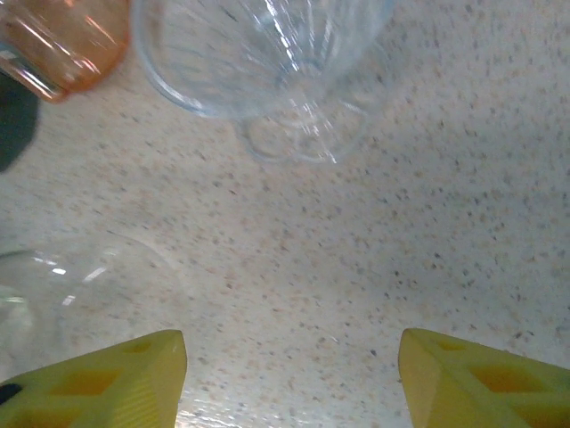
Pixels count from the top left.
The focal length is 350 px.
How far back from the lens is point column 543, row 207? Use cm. 16.0 centimeters
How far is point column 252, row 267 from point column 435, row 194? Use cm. 10.4 centimeters
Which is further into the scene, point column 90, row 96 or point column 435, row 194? point column 90, row 96
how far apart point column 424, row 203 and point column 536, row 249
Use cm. 5.3 centimeters
